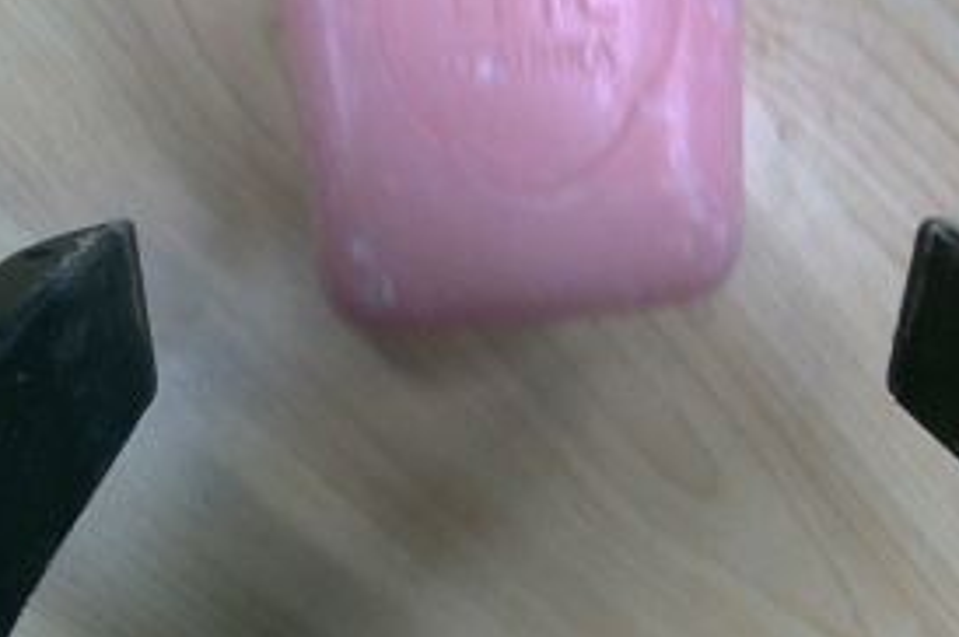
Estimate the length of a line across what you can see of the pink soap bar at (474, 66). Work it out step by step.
Real size ≈ 4.9 cm
Edges: (295, 66), (740, 66)
Size in pixels = 740 - 295 = 445 px
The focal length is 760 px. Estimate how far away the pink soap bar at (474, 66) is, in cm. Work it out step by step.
Distance = focal length · real size / size in pixels = 760 · 4.9 / 445 = 8.4 cm
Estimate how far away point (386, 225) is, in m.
0.083
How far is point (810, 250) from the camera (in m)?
0.121
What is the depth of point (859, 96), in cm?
11.6
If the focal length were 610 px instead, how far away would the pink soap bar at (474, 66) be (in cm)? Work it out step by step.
Distance = focal length · real size / size in pixels = 610 · 4.9 / 445 = 6.7 cm
